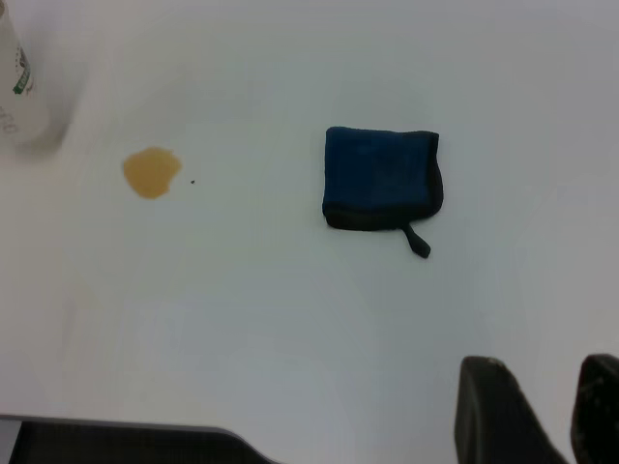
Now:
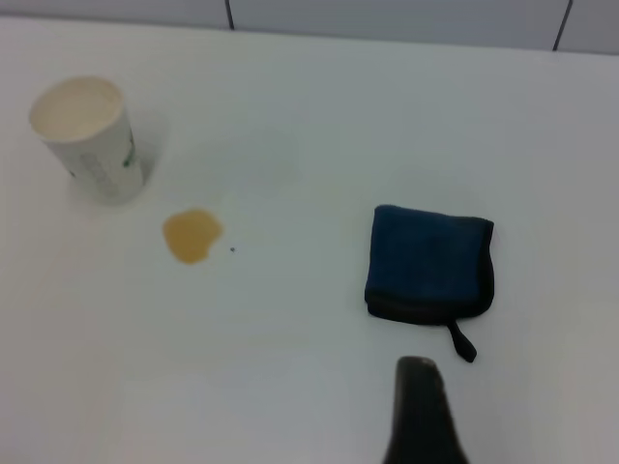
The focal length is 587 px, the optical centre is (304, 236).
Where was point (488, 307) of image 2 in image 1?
[439, 209]
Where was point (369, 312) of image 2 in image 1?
[328, 224]
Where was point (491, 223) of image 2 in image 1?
[436, 135]
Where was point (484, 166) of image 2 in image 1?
[427, 87]
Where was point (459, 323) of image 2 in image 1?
[413, 225]
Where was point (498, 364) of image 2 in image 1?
[451, 258]
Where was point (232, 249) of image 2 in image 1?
[192, 182]
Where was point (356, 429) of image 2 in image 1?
[323, 327]
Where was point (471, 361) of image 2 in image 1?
[426, 256]
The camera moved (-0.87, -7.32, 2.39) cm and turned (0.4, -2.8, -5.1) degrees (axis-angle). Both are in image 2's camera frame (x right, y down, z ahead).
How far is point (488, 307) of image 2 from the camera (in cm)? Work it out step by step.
Same point in image 1: (439, 209)
Lens distortion: small
Corrected for the turn = (439, 209) rotated by (-0.4, 2.8, 5.1) degrees = (471, 226)
Parallax in y = 226 - 307 = -81 px
Pixels from centre = 226 - 236 = -10 px
Depth = (focal length × move down - pixels from centre × move ahead) / parallax = (587 × (-7.32) - (-10) × 2.39) / (-81) = (-4296.84 - (-23.9)) / (-81) = -4272.94 / (-81) = 52.8 cm
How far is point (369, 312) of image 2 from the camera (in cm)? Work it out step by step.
Same point in image 1: (328, 224)
Lens distortion: small
Corrected for the turn = (328, 224) rotated by (-0.4, 2.8, 5.1) degrees = (358, 232)
Parallax in y = 232 - 312 = -80 px
Pixels from centre = 232 - 236 = -4 px
Depth = (focal length × move down - pixels from centre × move ahead) / parallax = (587 × (-7.32) - (-4) × 2.39) / (-80) = (-4296.84 - (-9.56)) / (-80) = -4287.28 / (-80) = 53.6 cm
